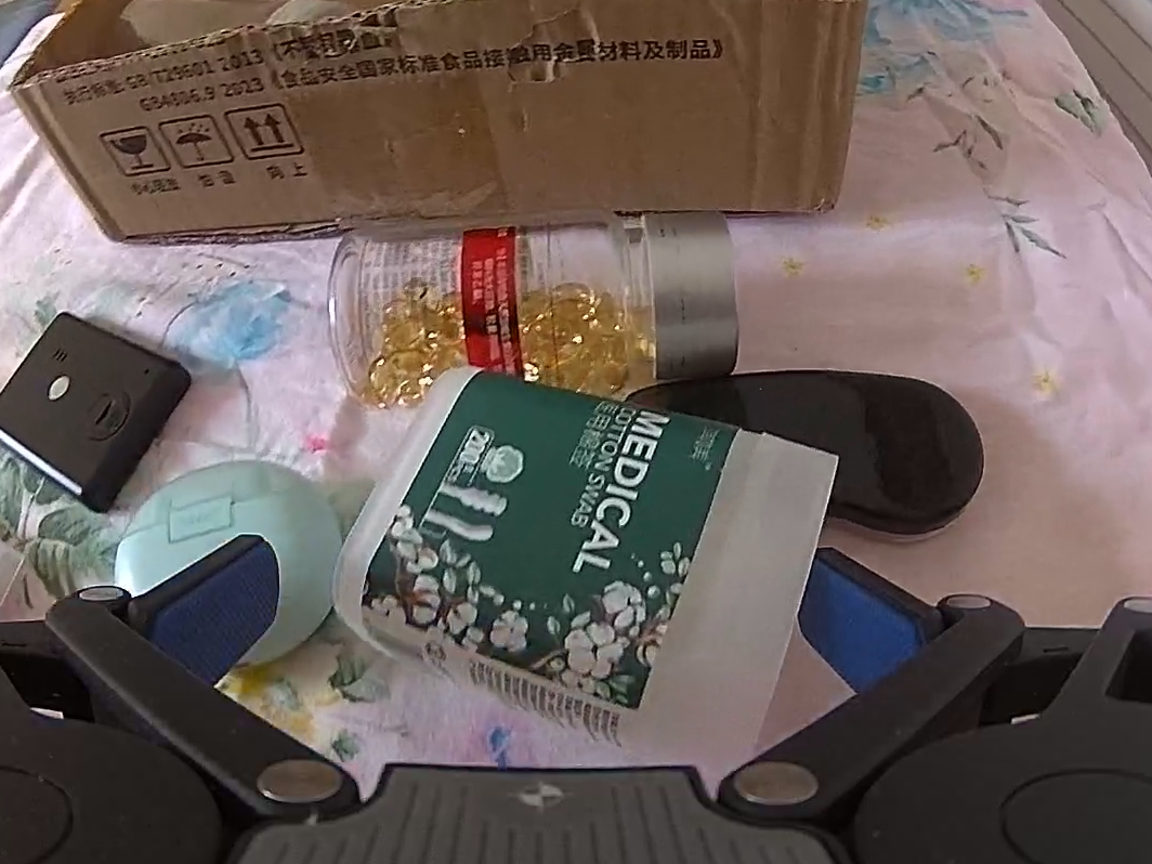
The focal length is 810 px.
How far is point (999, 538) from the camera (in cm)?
16.5
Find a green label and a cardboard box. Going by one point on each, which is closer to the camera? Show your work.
Green label: pixel (540, 545), depth ≈ 14.0 cm
Cardboard box: pixel (486, 80), depth ≈ 19.7 cm
Compare the depths: 14.0 < 19.7
Answer: green label
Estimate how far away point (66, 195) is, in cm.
29.3
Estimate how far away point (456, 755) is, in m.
0.157
